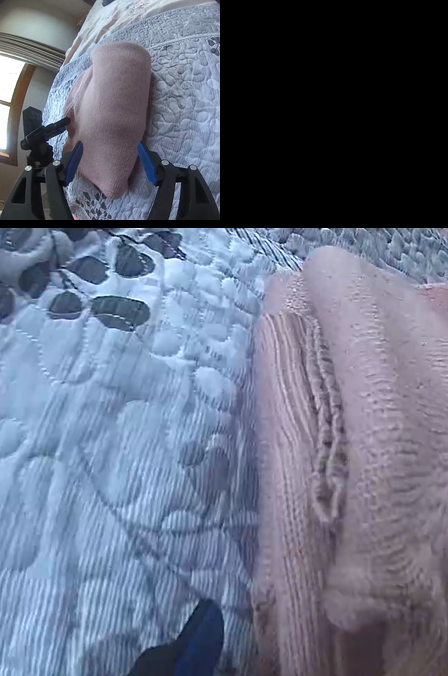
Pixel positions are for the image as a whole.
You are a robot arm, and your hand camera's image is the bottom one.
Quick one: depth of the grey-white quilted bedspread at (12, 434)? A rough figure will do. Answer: 13 cm.
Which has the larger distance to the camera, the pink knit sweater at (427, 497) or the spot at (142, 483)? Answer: The spot at (142, 483).
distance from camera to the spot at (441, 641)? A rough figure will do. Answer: 10 cm.
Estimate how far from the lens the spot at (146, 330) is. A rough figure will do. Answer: 17 cm.
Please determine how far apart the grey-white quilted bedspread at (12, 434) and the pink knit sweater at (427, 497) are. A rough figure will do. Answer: 13 cm.
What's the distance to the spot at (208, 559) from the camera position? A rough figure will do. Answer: 14 cm.
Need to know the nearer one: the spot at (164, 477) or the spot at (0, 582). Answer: The spot at (0, 582).
